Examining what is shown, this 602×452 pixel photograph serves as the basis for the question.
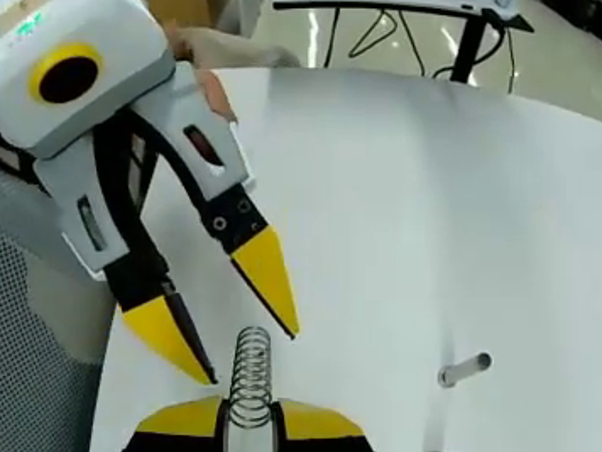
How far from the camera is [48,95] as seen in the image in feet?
0.313

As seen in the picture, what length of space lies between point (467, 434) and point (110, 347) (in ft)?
0.953

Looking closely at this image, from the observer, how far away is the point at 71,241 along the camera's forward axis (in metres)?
0.135

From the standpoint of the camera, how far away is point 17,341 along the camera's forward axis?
0.638 ft

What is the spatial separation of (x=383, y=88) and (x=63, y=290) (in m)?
0.417

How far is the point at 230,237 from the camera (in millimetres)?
147

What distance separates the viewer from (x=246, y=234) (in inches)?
5.80

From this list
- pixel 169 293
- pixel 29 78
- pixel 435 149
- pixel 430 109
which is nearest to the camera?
pixel 29 78

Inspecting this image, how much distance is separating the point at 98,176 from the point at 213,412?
110 mm

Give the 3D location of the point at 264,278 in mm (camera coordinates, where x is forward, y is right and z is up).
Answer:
(149, -15, -22)

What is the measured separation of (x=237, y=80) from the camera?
16.89 inches

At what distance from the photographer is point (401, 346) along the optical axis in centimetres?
25.8

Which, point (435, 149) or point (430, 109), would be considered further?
point (430, 109)

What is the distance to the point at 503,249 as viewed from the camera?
30.7 cm

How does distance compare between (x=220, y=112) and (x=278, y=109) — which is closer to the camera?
(x=220, y=112)

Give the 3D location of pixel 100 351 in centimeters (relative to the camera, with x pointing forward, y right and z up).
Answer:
(26.2, -17.1, -10.9)

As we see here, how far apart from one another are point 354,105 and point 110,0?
13.61 inches

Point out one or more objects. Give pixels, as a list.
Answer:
- spring [251, 352]
